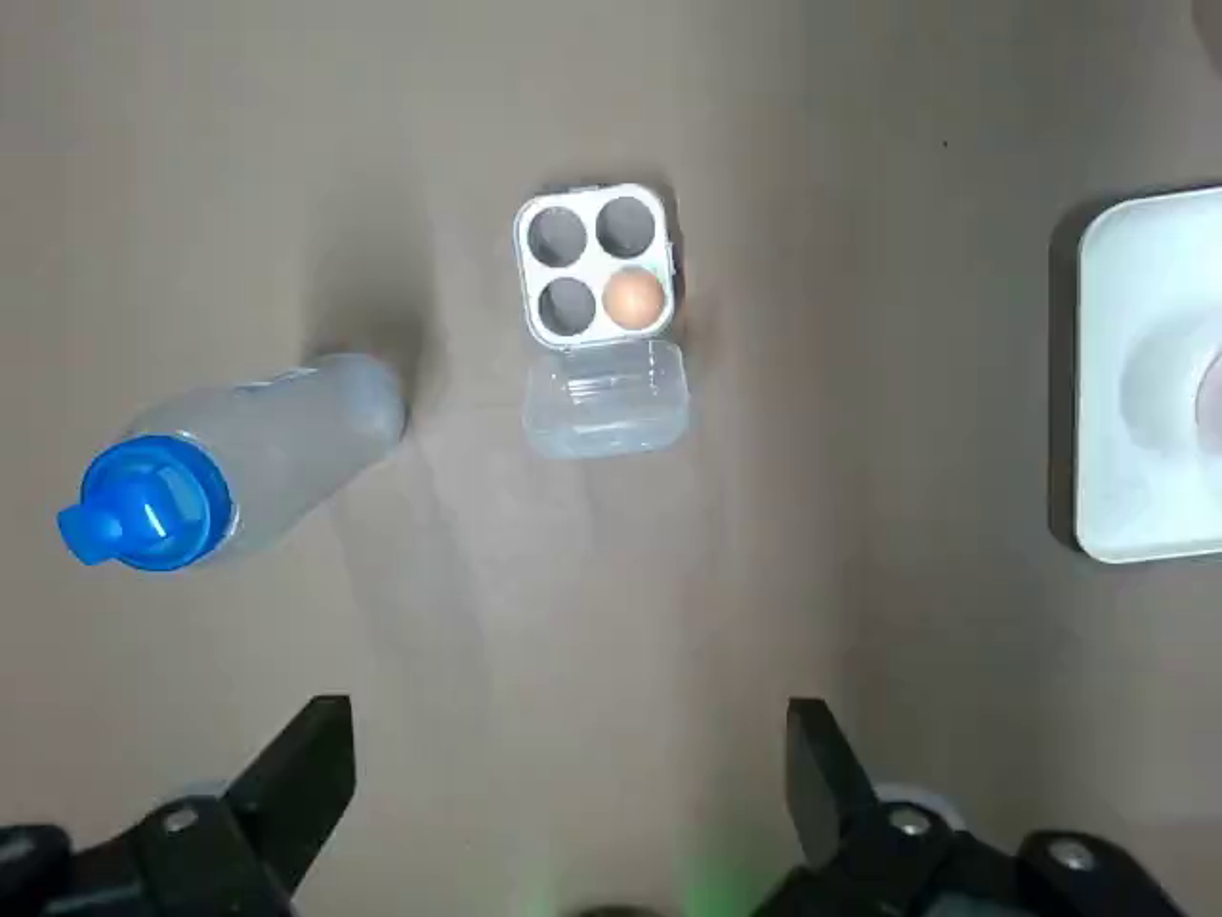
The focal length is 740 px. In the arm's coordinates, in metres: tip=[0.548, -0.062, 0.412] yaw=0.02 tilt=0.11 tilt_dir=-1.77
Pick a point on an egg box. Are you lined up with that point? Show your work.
Egg box: pixel (596, 268)
Going straight down, the gripper lands at: (619, 442)
Error right in the image ≈ -0.017 m
Error up in the image ≈ 0.102 m
Image right, in the arm's axes = (cos(yaw), sin(yaw)) = (cos(0.02), sin(0.02)) = (1.000, 0.020)
Image up, in the arm's axes = (-sin(yaw), cos(yaw)) = (-0.020, 1.000)
Move = error right · image right + error up · image up = -0.017 · (1.000, 0.020) + 0.102 · (-0.020, 1.000) = (-0.019, 0.102) m
Goal = tip + move = (0.548, -0.062) + (-0.019, 0.102) = (0.529, 0.040) m
Length of the move = √((-0.019)² + 0.102²) = 0.104 m
Lined up (within 0.02 m)? 0.104 ≥ 0.02, so no
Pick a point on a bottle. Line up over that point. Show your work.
Bottle: pixel (228, 470)
Going straight down, the gripper lands at: (619, 442)
Error right in the image ≈ -0.177 m
Error up in the image ≈ 0.008 m, after correcting for the viewing angle (in raw pixels, the point is below the landing spot)
Image right, in the arm's axes = (cos(yaw), sin(yaw)) = (cos(0.02), sin(0.02)) = (1.000, 0.020)
Image up, in the arm's axes = (-sin(yaw), cos(yaw)) = (-0.020, 1.000)
Move = error right · image right + error up · image up = -0.177 · (1.000, 0.020) + 0.008 · (-0.020, 1.000) = (-0.177, 0.004) m
Goal = tip + move = (0.548, -0.062) + (-0.177, 0.004) = (0.371, -0.058) m
Length of the move = √((-0.177)² + 0.004²) = 0.177 m
Lined up already (within 0.02 m)? 0.177 ≥ 0.02, so no
